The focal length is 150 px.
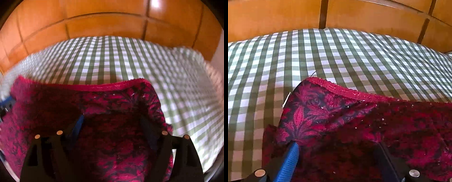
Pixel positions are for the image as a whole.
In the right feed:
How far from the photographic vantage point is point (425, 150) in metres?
0.112

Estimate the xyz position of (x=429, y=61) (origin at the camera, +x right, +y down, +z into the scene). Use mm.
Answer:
(290, -105, 411)

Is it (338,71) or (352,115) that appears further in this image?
(338,71)

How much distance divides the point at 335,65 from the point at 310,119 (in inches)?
7.08

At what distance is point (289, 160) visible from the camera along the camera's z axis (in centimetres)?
8.8

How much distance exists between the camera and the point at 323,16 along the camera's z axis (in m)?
0.403

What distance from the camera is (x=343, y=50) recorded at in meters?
0.333

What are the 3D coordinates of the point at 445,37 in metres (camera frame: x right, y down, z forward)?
(0.502, -0.271, 0.537)

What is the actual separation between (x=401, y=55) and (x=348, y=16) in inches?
7.86

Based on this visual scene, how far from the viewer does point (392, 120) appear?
13.8cm

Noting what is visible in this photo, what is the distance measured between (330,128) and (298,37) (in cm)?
30.0

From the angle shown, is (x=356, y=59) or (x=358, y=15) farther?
(x=358, y=15)

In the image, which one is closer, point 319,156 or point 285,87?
point 319,156

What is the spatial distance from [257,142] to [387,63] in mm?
302

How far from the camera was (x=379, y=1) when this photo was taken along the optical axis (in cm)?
39.5

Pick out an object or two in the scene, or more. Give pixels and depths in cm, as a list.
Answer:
- red patterned garment (362, 139): 12.2 cm

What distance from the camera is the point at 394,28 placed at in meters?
0.475

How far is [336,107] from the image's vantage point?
0.140 m
